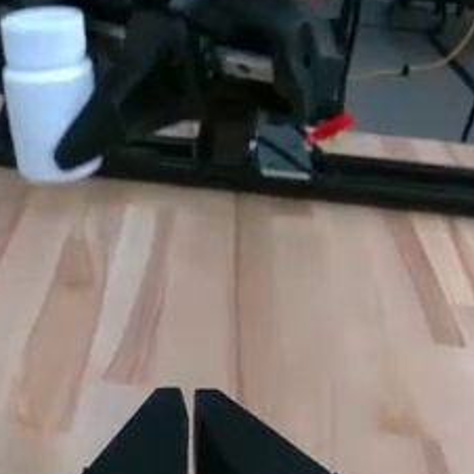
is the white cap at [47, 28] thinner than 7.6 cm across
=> yes
